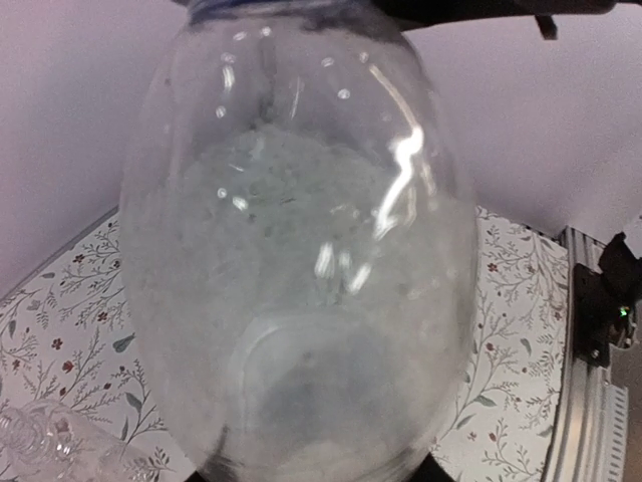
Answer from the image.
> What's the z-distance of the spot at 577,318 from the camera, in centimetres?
40.4 centimeters
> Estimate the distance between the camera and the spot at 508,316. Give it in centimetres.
41.1 centimeters
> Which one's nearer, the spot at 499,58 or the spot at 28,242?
the spot at 28,242
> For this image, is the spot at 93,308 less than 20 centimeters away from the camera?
no
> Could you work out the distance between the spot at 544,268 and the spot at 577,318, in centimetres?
10.6 centimeters
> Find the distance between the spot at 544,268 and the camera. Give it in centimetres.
48.1 centimeters
